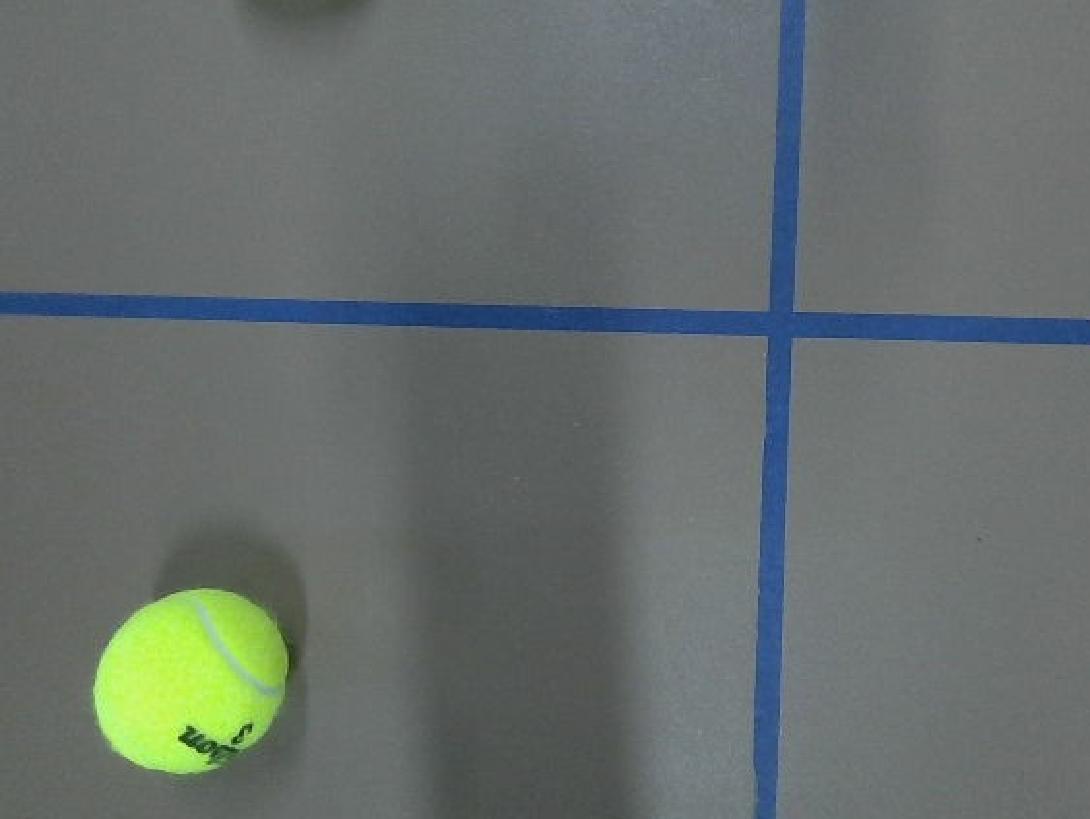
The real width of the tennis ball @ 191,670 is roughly 0.07 m.
